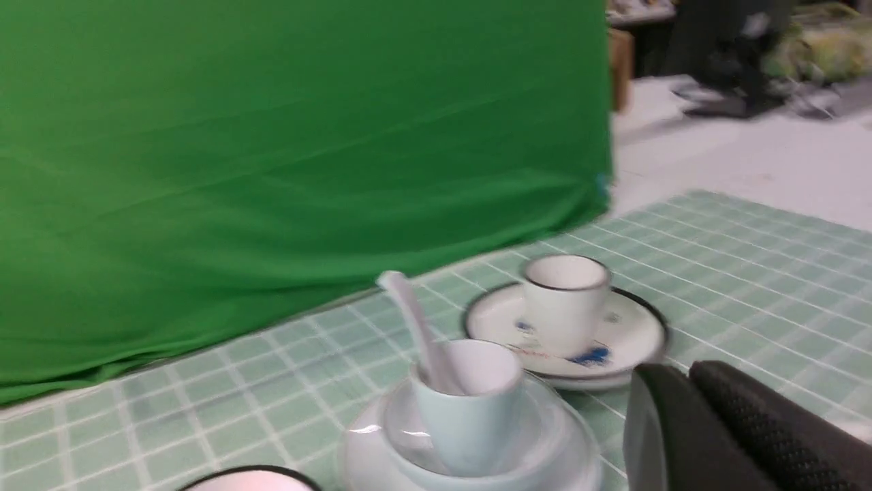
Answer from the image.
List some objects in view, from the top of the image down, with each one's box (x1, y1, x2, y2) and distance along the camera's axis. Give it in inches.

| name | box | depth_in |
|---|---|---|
| green cloth | [0, 0, 611, 403] | 22.3 |
| white cup | [523, 255, 611, 358] | 20.3 |
| white spoon | [377, 271, 465, 396] | 16.3 |
| white plate with black rim | [462, 283, 669, 391] | 23.1 |
| white cup | [410, 340, 524, 477] | 15.1 |

